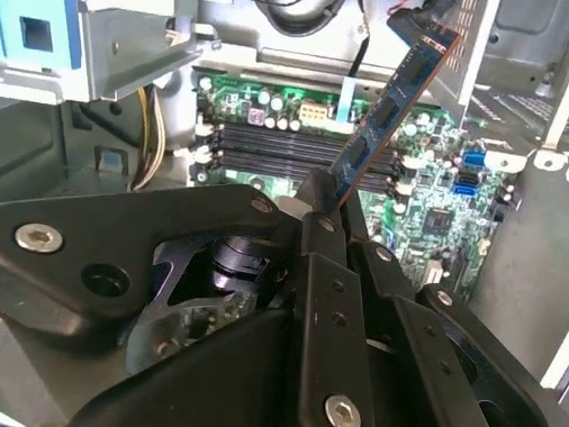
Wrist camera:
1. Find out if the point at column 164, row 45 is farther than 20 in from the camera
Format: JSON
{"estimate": false}
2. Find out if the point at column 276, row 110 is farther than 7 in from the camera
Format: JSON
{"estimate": true}
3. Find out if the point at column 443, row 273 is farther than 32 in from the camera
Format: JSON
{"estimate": false}
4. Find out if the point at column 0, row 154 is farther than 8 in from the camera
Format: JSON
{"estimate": true}
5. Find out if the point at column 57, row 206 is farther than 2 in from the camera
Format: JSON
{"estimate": true}
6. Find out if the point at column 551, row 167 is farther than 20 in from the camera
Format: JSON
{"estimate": false}
